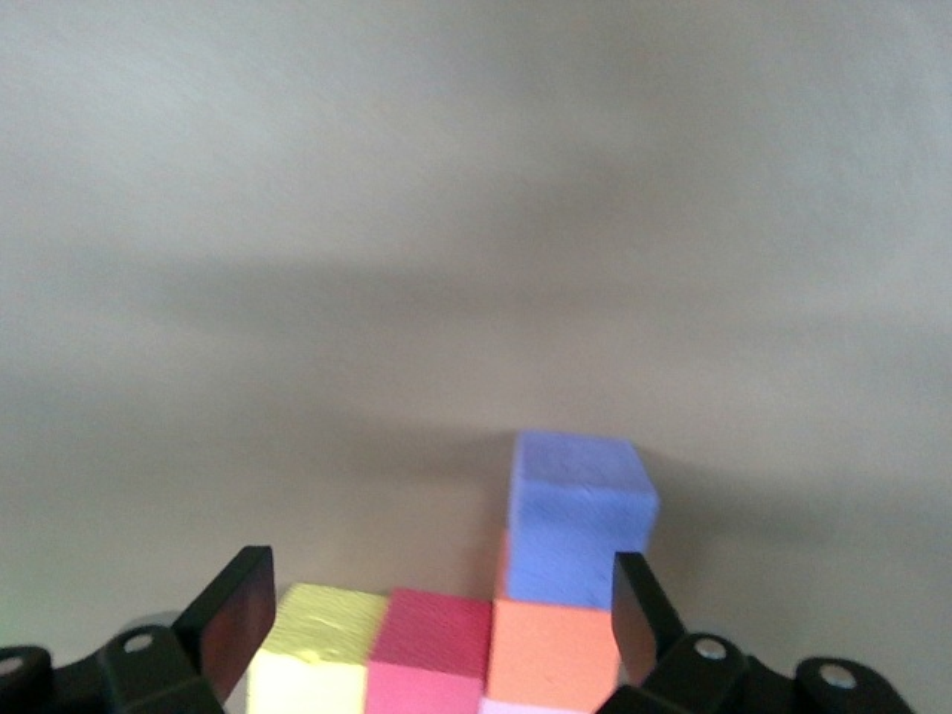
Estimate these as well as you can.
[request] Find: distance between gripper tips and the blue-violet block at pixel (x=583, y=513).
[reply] 9.9 centimeters
